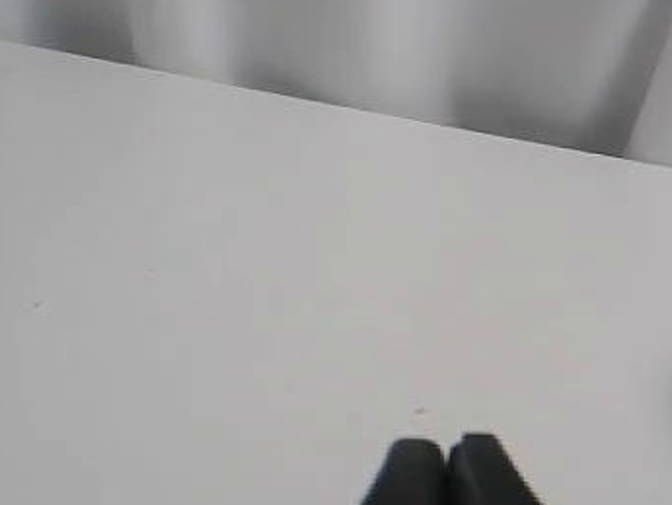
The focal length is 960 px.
[request] Give me the difference in range between the point at (x=598, y=143) and the point at (x=14, y=170), the first being farther. (Unit: millimetres)
[reply] 119 millimetres, approximately.
[request] Using depth, how far is the point at (x=598, y=143) from the point at (x=14, y=170)? (Unit: millimetres)
[reply] Somewhere around 397 millimetres.
[request] i need the depth for the point at (x=149, y=236)
(Unit: millimetres)
[reply] I'd estimate 526 millimetres.
